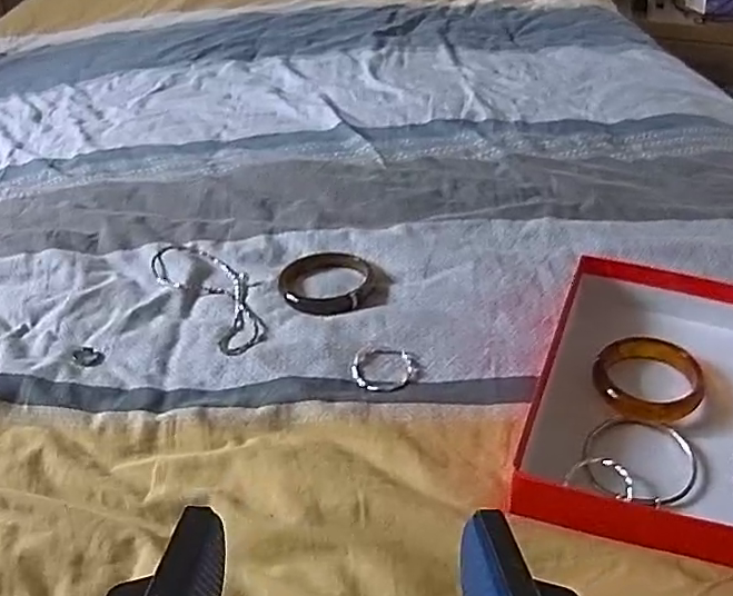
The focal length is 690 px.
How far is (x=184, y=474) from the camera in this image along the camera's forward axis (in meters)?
0.39

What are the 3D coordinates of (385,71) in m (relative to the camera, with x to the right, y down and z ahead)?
(0.029, -0.330, 0.961)

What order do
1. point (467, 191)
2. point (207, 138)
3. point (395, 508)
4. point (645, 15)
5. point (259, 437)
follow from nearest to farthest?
point (395, 508)
point (259, 437)
point (467, 191)
point (207, 138)
point (645, 15)

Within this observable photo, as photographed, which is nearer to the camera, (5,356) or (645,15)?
(5,356)

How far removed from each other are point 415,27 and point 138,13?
0.67 metres

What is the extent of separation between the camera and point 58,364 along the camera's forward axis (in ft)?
1.55

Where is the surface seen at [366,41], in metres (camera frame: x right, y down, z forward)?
(0.002, -0.429, 1.092)

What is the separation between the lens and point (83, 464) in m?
0.39

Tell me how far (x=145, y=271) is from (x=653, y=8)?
171.8 centimetres

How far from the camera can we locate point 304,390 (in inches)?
17.15

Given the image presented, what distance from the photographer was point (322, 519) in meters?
0.35

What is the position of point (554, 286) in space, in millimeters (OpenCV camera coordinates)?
(141, -10, 502)

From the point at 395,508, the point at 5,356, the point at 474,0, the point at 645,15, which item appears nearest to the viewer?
the point at 395,508

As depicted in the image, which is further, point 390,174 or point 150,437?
point 390,174

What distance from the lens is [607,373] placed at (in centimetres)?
41.1

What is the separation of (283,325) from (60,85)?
86.1 centimetres

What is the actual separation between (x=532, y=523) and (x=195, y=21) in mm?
1267

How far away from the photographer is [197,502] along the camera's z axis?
36.8 cm

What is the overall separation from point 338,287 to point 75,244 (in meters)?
0.27

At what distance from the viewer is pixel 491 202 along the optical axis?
60.8 centimetres

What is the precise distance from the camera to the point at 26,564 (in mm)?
327

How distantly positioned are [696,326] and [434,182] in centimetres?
28.7

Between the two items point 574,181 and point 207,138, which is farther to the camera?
point 207,138
